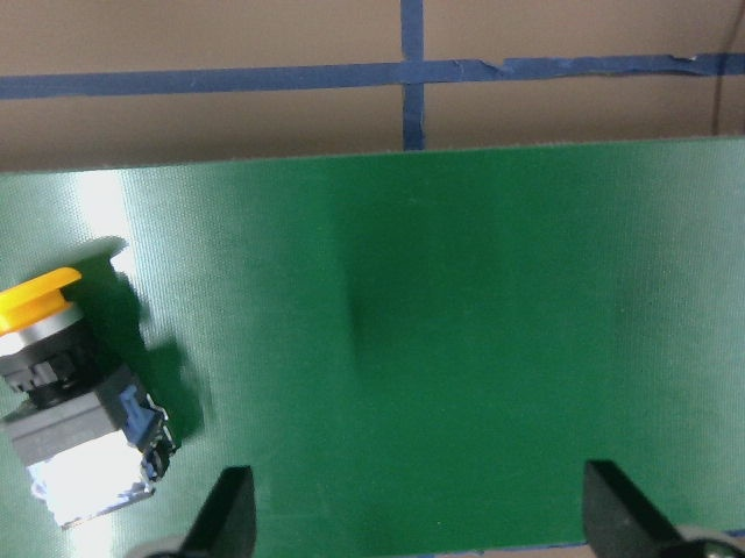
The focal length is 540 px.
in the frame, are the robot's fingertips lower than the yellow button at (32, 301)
Yes

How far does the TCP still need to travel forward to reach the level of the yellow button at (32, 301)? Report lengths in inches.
0.7 in

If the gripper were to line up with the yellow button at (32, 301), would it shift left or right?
Left

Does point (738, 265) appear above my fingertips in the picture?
Yes

